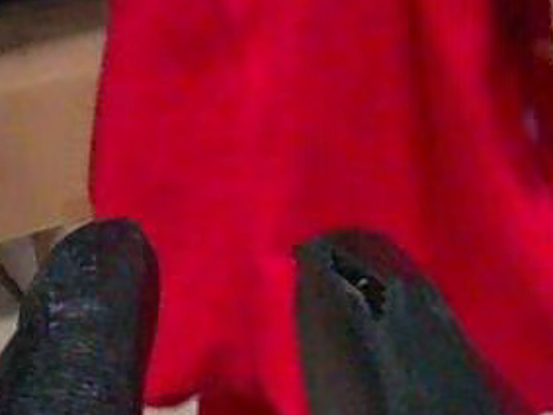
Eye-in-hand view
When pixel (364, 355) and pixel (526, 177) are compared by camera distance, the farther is pixel (526, 177).
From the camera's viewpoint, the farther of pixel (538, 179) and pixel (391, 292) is pixel (538, 179).
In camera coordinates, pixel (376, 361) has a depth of 2.8 inches.
